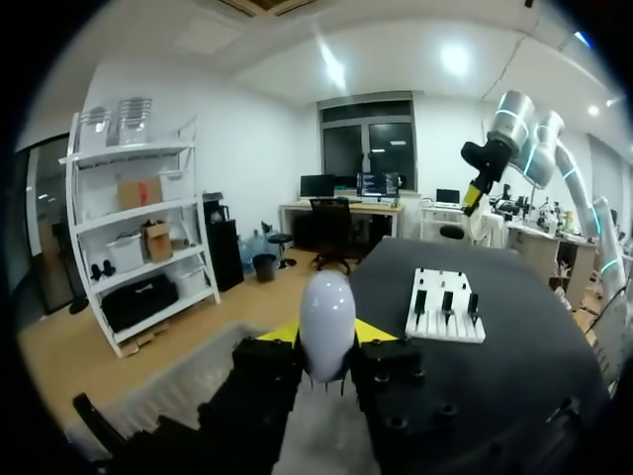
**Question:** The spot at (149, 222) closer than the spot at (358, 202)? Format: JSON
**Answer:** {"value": true}

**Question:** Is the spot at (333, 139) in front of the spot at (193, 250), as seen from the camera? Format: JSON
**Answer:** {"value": false}

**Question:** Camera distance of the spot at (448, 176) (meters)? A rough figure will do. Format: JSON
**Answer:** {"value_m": 2.5}

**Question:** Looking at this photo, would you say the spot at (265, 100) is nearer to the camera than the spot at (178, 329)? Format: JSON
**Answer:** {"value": false}

